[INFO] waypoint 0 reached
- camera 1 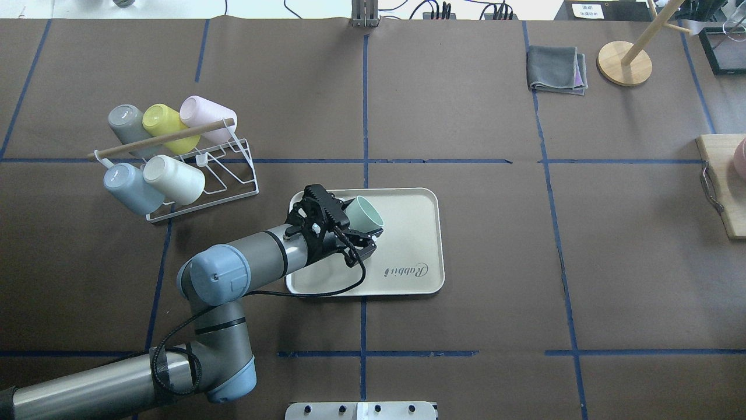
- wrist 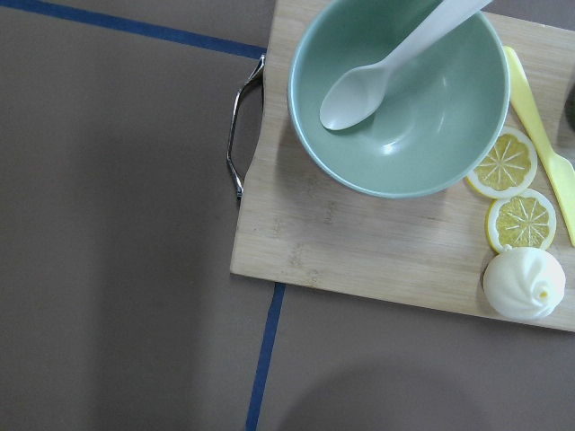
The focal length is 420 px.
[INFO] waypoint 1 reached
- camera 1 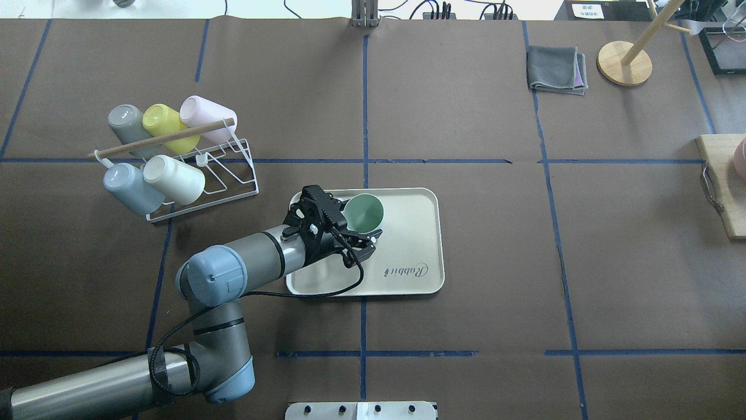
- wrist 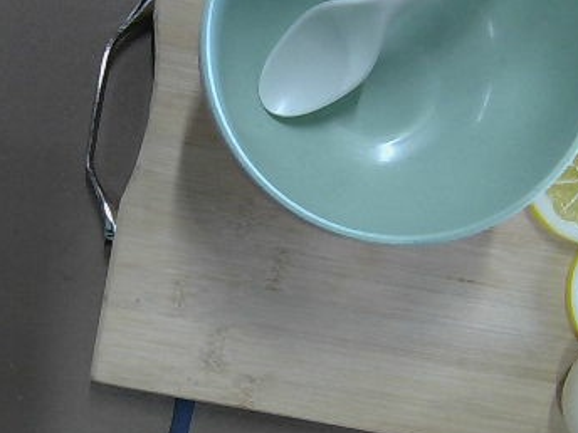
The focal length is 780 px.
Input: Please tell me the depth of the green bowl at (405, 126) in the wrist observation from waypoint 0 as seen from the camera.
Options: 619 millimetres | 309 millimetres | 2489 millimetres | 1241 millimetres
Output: 309 millimetres
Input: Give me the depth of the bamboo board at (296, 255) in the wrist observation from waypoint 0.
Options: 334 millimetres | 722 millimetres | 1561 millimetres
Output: 334 millimetres
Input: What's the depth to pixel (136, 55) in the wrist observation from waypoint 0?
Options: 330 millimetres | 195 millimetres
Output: 330 millimetres
